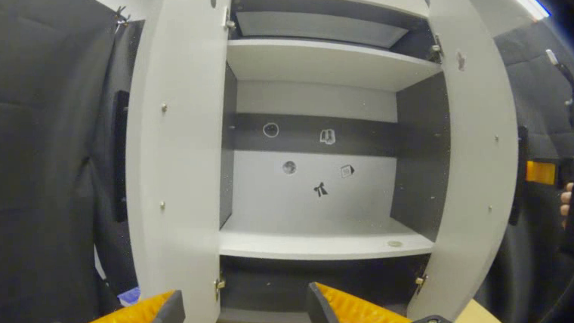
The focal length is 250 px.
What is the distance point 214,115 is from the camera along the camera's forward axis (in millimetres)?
383

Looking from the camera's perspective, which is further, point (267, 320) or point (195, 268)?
point (267, 320)

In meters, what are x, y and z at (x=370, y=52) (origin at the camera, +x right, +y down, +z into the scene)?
(0.200, -0.276, 0.475)

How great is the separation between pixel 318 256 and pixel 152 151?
38.3 cm

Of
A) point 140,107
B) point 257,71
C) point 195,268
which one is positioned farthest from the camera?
point 257,71

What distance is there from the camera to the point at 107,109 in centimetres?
85.8

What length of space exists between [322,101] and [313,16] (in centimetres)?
29.6

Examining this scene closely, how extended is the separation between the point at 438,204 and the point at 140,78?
613mm

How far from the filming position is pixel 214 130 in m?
0.391

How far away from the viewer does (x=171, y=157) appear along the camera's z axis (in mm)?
230

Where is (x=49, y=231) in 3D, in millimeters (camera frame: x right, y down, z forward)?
(-901, 310, 554)

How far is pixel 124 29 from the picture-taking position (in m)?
0.882

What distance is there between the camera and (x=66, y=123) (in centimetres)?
67.5

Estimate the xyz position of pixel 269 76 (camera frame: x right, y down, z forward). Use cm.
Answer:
(-4.3, -28.3, 67.0)

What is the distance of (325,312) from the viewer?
10.9 centimetres

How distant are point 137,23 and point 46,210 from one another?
1.153 m

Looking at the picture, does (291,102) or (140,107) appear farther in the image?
(291,102)

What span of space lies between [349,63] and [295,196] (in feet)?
1.504

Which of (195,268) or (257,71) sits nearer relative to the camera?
(195,268)

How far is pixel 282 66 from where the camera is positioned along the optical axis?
0.590 m

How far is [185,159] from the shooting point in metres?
0.267

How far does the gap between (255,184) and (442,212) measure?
53.1 cm

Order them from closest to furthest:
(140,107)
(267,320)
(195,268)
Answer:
(140,107)
(195,268)
(267,320)
